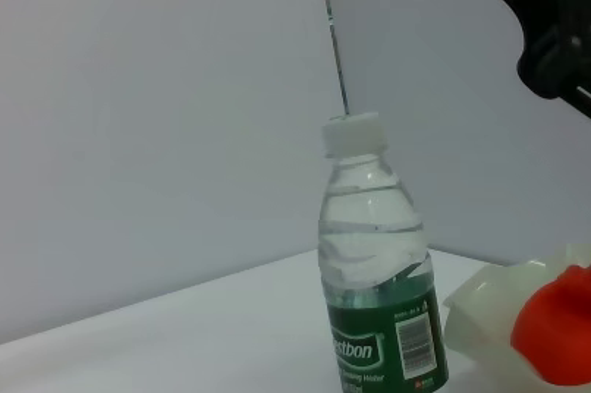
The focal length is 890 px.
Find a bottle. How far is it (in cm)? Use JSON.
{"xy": [376, 270], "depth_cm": 44.9}
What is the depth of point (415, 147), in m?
0.825
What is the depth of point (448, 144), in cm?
78.0
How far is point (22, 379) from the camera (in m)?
0.688
